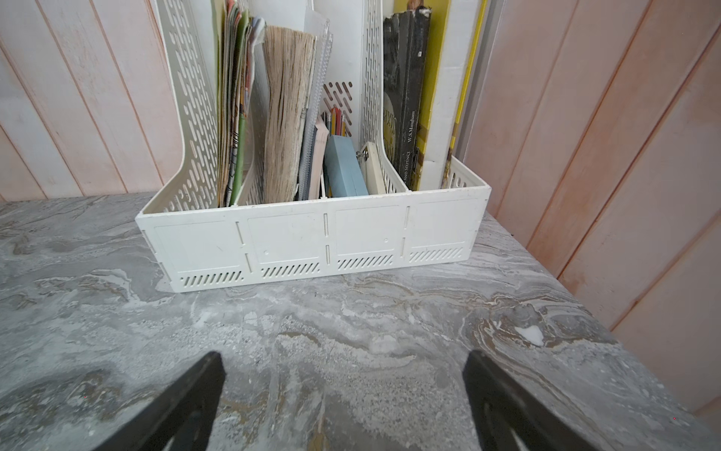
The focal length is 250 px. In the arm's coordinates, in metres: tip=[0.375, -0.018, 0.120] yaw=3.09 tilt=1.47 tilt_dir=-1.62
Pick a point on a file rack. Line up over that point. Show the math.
File rack: at (312, 243)
Going straight down, the gripper lands: below the image
Offset right in the image ≈ -0.036 m
Offset up in the image ≈ 0.144 m
Image right, in the arm's axes = (cos(yaw), sin(yaw)) = (cos(3.09), sin(3.09)) = (-0.999, 0.052)
Image up, in the arm's axes = (-sin(yaw), cos(yaw)) = (-0.052, -0.999)
Move = offset right · image right + offset up · image up = -0.036 · (-0.999, 0.052) + 0.144 · (-0.052, -0.999) = (0.028, -0.146) m
New position = tip + move = (0.375, -0.018) + (0.028, -0.146) = (0.403, -0.164) m
Length of the move = √(0.028² + (-0.146)²) = 0.149 m
Lined up to begin with (within 0.02 m)? 0.149 ≥ 0.02, so no
